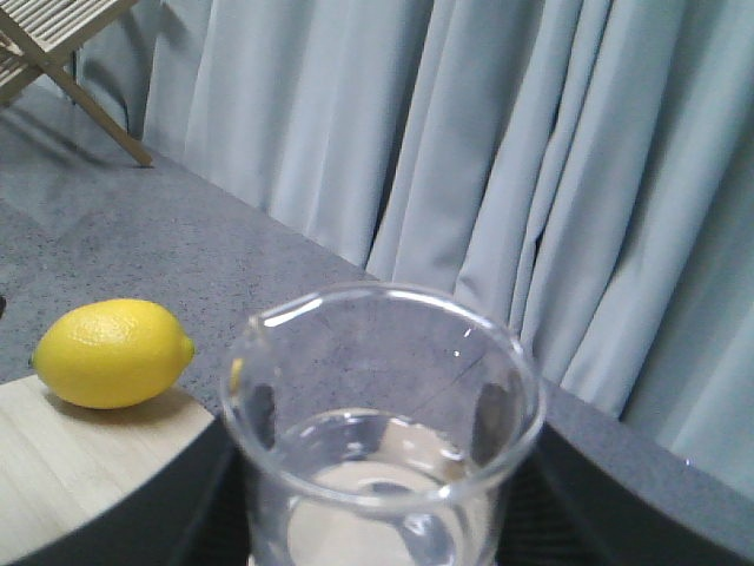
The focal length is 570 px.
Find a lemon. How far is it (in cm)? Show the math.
Pixel: (111, 354)
Endpoints: (87, 304), (136, 402)
Size in the image = sqrt((136 - 87)^2 + (402 - 304)^2) = 110 px
Physical size ≈ 6.6 cm
Distance = focal length * physical size / size in the image = 570 * 6.6 / 110 = 34.2 cm
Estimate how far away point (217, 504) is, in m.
0.078
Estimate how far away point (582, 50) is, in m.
0.507
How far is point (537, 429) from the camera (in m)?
0.091
